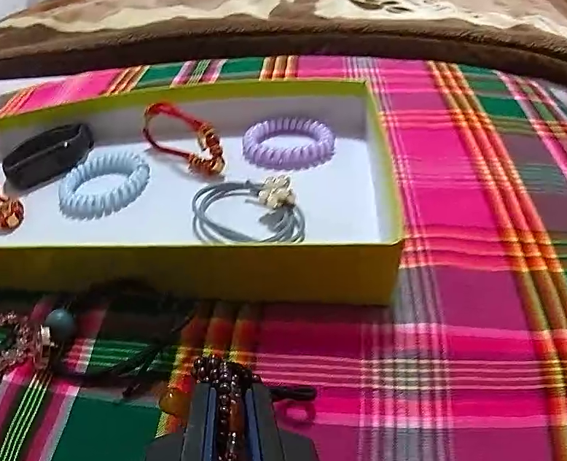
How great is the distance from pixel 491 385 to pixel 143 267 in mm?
141

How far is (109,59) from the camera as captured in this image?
54.7 cm

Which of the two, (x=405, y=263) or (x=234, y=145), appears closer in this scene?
(x=405, y=263)

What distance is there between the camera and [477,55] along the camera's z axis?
1.528 feet

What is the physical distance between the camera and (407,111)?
301 millimetres

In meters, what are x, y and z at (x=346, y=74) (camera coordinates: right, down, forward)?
(0.054, -0.129, 0.354)

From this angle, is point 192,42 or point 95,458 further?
point 192,42

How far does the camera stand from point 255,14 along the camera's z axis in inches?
28.45

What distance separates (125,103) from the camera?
0.936 ft

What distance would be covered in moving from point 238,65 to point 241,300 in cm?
27.1

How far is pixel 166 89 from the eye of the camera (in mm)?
280

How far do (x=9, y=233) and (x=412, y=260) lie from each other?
0.216 m

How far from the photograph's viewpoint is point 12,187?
10.31 inches

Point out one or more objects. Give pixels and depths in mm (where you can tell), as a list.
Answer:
- plaid cloth (485, 381): 147 mm
- tray (157, 268): 169 mm
- bead bracelet (222, 381)

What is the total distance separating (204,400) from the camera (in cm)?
10.2

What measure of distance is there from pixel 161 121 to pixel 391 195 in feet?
0.569

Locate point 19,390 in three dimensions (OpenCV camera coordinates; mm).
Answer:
(-106, 63, 150)

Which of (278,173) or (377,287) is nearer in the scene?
(377,287)
